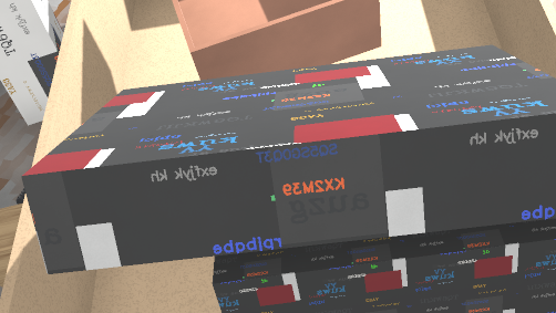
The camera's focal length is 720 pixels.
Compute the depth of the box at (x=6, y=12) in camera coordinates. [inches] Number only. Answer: 26.1
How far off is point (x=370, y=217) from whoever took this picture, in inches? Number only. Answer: 13.9
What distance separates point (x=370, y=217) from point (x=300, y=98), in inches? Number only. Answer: 4.5
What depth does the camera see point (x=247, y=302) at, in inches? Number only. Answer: 15.2
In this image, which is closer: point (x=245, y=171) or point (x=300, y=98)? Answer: point (x=245, y=171)
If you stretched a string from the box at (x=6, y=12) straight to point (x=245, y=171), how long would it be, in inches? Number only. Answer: 16.2
